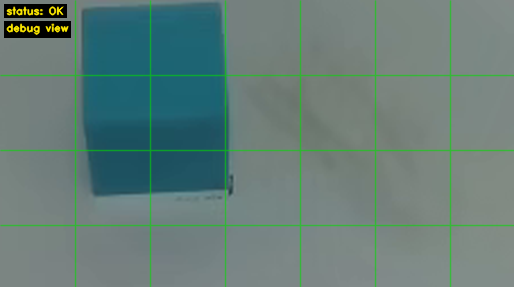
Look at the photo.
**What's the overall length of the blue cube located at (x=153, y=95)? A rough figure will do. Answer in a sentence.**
The longest visible dimension of the blue cube located at (x=153, y=95) is 6 cm.

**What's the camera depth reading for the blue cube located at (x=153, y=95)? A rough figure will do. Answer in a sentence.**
Seen from the camera, the blue cube located at (x=153, y=95) lies at a depth of 33 cm.

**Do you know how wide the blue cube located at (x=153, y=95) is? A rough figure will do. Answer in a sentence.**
Width-wise, the blue cube located at (x=153, y=95) comes in at 4 cm.

